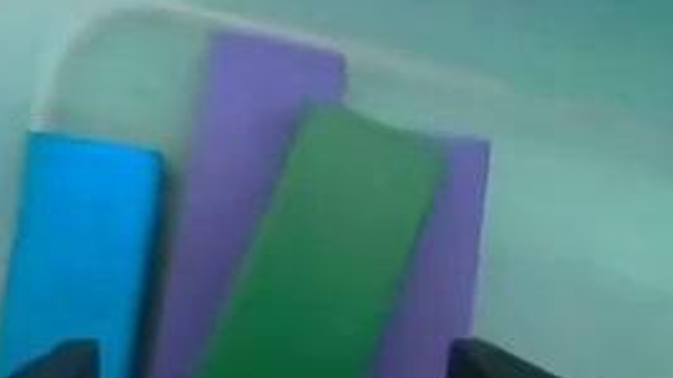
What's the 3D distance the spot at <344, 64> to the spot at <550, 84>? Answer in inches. ~1.8 inches.
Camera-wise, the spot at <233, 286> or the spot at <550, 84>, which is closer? The spot at <233, 286>.
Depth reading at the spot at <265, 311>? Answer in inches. ~5.2 inches.
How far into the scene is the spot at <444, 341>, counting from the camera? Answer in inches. ~5.7 inches.
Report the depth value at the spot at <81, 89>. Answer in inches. ~6.0 inches.
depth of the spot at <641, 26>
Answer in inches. ~6.5 inches.
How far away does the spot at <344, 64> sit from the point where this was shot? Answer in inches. ~5.8 inches.
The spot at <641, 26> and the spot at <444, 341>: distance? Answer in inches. ~2.8 inches.
